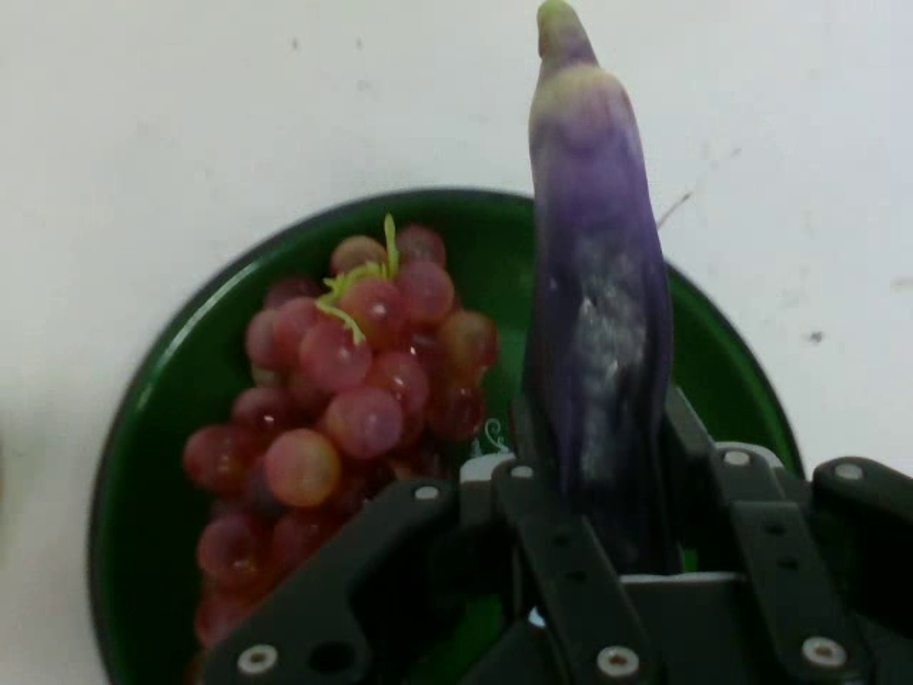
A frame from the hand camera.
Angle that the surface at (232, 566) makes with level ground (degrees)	20°
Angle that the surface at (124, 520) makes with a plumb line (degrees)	40°
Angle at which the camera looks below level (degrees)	74°
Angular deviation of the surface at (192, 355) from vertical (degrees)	36°
